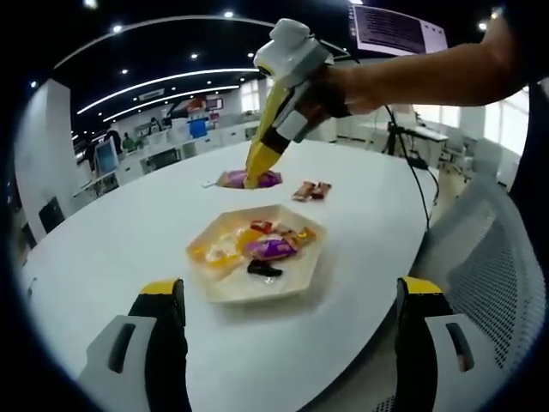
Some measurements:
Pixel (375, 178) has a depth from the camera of 21 in.
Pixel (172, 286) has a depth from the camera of 3 in.
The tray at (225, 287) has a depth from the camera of 9 in.
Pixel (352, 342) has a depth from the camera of 6 in.
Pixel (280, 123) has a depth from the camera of 7 in.
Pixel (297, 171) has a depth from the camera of 24 in.
